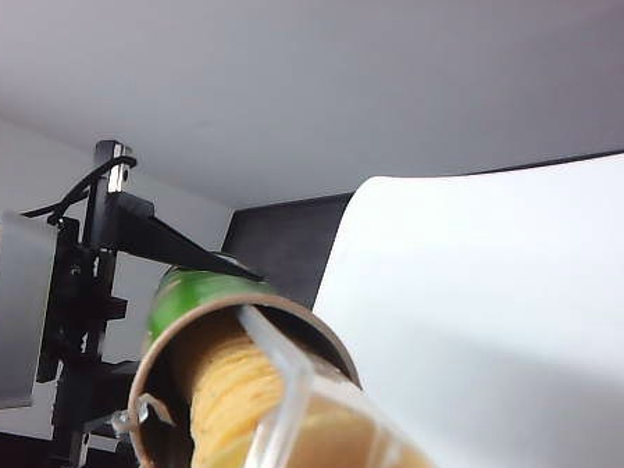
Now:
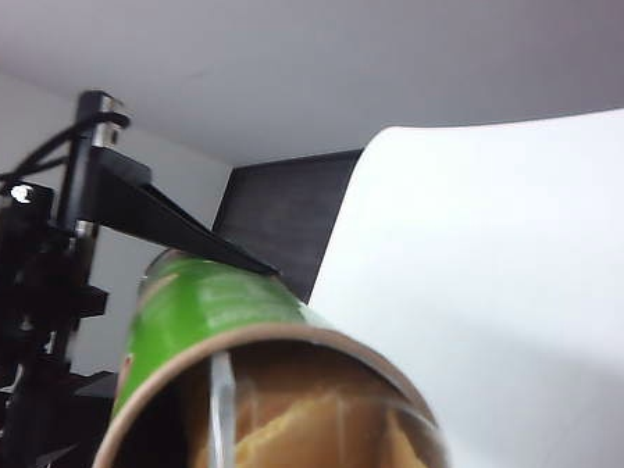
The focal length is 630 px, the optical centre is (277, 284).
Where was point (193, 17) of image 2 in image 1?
[195, 70]
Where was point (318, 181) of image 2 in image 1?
[315, 223]
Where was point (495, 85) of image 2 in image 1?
[481, 129]
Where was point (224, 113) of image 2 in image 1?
[224, 158]
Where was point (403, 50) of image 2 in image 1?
[393, 98]
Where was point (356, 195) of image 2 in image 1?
[348, 230]
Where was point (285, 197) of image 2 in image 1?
[284, 238]
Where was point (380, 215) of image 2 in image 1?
[369, 248]
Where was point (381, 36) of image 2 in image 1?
[372, 86]
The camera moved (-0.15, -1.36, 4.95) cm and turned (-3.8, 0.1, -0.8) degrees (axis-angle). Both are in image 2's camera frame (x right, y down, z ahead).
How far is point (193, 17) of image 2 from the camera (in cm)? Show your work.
Same point in image 1: (195, 70)
Lens distortion: small
Without the rotation = (195, 70) rotated by (3.8, -0.1, 0.8) degrees = (195, 21)
Disparity in y = 21 - 17 = 4 px, too small to triangulate
Depth: about 147.2 cm
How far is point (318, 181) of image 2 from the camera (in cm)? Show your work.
Same point in image 1: (315, 223)
Lens distortion: small
Without the rotation = (315, 223) rotated by (3.8, -0.1, 0.8) degrees = (315, 181)
Disparity in x = 315 - 318 = -3 px, too small to triangulate
Depth: about 259.1 cm
